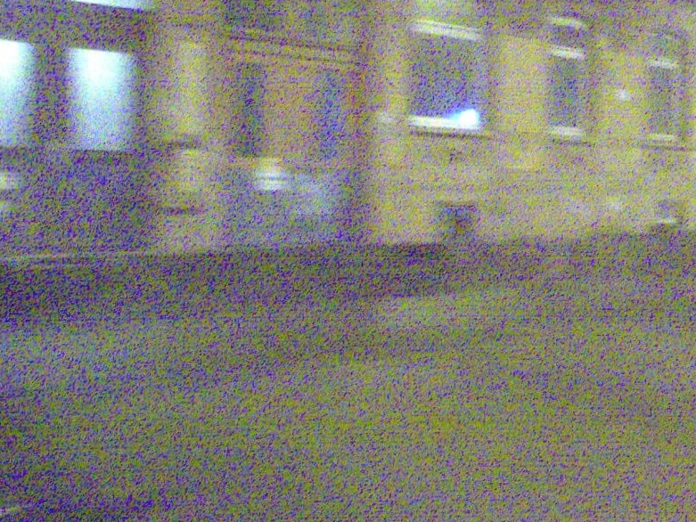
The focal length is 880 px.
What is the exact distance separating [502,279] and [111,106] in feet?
17.4

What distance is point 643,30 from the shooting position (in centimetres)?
1615

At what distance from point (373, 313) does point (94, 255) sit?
4.47 metres

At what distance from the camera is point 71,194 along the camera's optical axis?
1148 centimetres

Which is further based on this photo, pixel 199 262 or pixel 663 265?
pixel 663 265

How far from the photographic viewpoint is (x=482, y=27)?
47.3 ft

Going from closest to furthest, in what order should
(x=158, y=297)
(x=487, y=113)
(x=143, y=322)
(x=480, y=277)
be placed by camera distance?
(x=143, y=322), (x=158, y=297), (x=480, y=277), (x=487, y=113)

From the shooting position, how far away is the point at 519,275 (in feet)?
35.2

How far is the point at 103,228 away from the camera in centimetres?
1171

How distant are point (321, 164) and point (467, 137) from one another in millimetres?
2517

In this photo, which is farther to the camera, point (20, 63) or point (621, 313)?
point (20, 63)

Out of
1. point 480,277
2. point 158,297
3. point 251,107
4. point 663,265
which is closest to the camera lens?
point 158,297

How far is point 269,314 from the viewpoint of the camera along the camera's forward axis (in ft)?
26.6

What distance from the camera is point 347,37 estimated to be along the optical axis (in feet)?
45.3

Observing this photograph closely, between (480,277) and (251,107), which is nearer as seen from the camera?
(480,277)

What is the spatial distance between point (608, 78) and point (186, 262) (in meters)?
8.89

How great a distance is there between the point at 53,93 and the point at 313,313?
16.4ft

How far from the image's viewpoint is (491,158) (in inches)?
569

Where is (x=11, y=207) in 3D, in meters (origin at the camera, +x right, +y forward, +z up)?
(-3.87, 11.17, 0.64)

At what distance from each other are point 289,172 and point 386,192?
1456mm

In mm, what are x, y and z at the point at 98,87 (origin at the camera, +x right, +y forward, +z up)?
(-3040, 11527, 2092)

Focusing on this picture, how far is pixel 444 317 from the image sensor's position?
781 centimetres

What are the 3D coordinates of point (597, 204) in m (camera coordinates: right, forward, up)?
(4.53, 15.65, 0.97)
